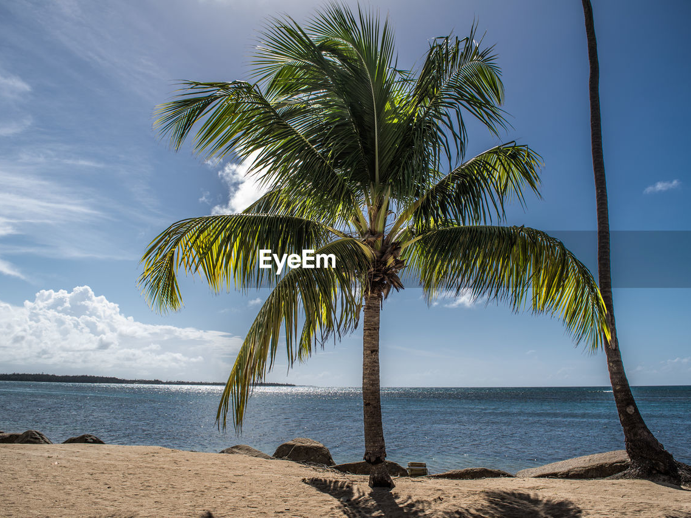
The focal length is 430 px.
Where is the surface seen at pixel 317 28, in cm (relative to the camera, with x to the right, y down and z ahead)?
(-47, -392, 737)

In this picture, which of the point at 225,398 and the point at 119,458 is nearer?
the point at 225,398

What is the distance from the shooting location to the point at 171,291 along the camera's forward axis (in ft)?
23.2

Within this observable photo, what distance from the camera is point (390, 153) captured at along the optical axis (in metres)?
7.01

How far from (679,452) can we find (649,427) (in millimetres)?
15187

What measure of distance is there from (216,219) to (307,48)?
3109 millimetres

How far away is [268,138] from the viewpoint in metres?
7.13

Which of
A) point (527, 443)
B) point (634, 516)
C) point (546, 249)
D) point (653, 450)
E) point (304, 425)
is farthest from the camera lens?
point (304, 425)

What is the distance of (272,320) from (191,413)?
44713 mm

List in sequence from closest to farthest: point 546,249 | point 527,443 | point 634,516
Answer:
point 634,516 < point 546,249 < point 527,443

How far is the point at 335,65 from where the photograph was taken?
705 cm

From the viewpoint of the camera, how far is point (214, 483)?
6.77 m

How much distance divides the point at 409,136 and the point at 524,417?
4173 cm

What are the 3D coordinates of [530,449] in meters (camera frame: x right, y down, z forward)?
(9.23, 9.52, 21.34)

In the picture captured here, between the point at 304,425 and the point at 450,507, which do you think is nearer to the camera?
the point at 450,507

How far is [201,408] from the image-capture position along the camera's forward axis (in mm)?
55952

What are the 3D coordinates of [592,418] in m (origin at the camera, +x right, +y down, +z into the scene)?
(23.40, 15.07, 40.34)

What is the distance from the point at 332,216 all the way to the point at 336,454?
14484 millimetres

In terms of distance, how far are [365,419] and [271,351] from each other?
228 centimetres

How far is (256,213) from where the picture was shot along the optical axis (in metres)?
7.64

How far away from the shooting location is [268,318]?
563 cm

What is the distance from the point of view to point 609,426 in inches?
1290

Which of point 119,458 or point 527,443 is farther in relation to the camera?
point 527,443
